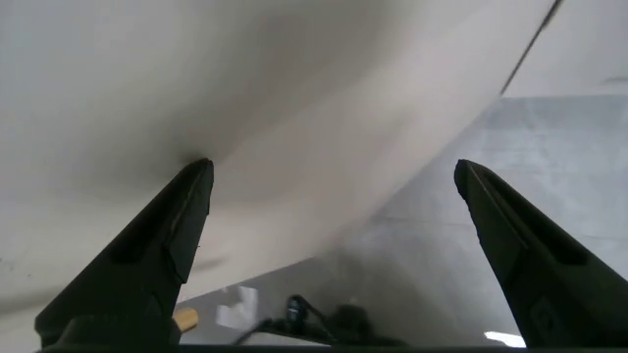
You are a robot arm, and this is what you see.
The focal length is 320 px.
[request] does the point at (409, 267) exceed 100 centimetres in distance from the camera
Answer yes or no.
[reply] No.
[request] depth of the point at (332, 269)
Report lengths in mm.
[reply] 743 millimetres.
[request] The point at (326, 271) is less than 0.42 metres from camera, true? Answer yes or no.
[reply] No.
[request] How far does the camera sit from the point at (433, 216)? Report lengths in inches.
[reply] 26.6 inches.
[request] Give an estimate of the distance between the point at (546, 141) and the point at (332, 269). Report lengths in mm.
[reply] 511 millimetres.
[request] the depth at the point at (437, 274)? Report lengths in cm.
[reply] 65.9 centimetres.
